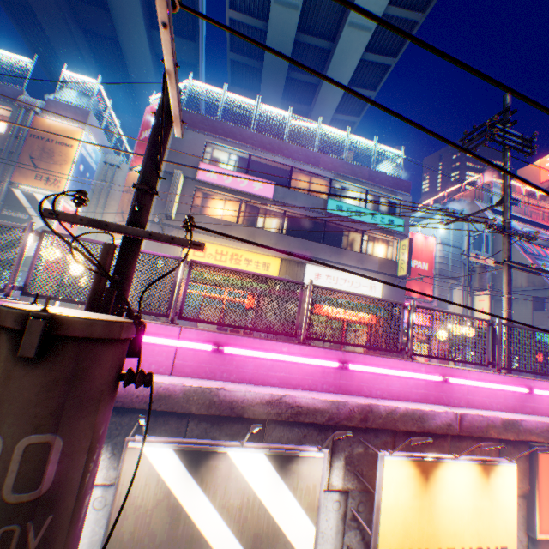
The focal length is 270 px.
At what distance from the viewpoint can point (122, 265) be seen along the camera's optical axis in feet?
9.47

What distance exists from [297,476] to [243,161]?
17.0 metres

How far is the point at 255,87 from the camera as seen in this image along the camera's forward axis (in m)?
27.9

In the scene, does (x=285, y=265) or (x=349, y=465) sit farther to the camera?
(x=285, y=265)

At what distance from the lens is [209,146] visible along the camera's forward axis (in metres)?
16.9

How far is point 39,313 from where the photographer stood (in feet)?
5.19

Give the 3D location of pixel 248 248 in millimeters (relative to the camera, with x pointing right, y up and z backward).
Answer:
(-1525, 1525, -16000)

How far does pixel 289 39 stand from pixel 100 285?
86.2ft

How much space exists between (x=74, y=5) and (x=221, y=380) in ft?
117

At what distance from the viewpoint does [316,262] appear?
3418mm

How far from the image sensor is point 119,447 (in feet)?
12.7

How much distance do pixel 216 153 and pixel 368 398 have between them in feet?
53.5

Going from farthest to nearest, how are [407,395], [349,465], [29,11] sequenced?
[29,11], [407,395], [349,465]

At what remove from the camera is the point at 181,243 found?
297 cm

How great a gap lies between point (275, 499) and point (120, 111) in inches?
1804

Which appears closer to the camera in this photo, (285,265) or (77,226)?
(285,265)

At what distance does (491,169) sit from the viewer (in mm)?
67250

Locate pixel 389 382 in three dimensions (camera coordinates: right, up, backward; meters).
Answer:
(2.27, -2.13, -5.44)

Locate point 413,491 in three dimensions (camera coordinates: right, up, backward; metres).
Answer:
(2.13, -3.32, -4.20)

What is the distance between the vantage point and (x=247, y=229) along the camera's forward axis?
16156mm

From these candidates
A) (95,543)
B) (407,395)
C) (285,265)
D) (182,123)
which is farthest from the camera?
(285,265)

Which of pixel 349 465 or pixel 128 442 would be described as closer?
pixel 128 442

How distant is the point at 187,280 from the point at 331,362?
3081 millimetres
